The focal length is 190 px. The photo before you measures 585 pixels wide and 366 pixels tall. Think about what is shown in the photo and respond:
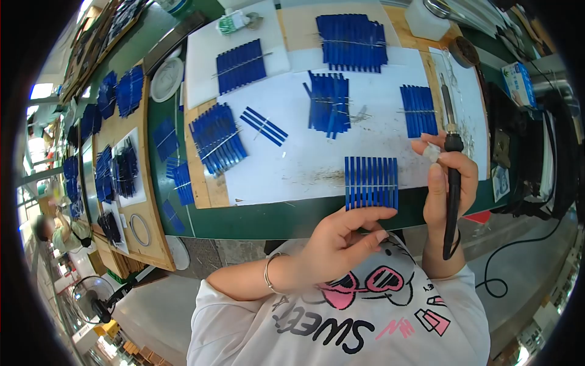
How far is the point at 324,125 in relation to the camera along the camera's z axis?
216 millimetres

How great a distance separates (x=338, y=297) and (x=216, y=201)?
215mm

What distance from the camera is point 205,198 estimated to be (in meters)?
0.254

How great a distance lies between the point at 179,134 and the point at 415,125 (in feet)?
1.212

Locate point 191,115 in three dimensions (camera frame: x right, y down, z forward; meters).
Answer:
(-0.171, -0.106, 0.233)

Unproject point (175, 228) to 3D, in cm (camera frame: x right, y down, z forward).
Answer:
(-25.6, 8.5, 30.4)

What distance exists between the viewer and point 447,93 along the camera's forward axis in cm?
13.6

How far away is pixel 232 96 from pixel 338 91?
14.0cm

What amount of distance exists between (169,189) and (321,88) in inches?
12.32

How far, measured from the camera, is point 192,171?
250mm

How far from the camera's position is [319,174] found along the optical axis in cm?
22.8

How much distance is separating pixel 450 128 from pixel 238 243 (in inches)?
48.87

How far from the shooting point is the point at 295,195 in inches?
9.33

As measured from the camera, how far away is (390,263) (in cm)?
25.4

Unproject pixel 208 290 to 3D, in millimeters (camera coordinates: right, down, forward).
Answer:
(-158, 172, 243)

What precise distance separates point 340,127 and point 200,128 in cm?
19.4

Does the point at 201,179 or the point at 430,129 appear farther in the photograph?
the point at 201,179

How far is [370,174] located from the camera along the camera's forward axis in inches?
8.44

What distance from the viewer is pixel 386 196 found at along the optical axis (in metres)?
0.213
